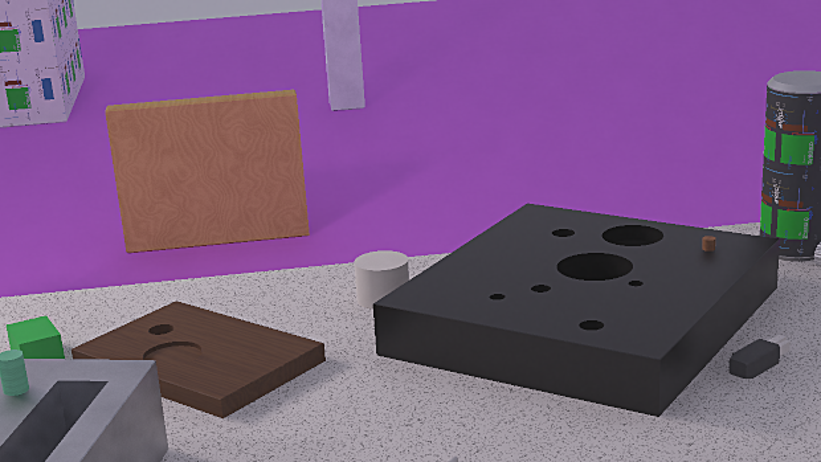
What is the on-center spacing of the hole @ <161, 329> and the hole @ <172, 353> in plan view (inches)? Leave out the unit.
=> 1.7
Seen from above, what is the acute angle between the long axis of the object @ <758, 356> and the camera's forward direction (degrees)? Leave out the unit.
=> 48
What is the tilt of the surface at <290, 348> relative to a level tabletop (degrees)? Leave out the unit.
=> 0
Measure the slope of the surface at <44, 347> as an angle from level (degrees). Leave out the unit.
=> 90
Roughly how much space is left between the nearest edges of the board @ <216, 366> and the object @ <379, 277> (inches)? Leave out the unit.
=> 3.3
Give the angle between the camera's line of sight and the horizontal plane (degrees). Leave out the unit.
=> 20
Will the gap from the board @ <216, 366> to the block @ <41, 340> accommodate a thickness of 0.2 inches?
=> yes
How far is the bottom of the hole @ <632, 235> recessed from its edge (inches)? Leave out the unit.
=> 0.5
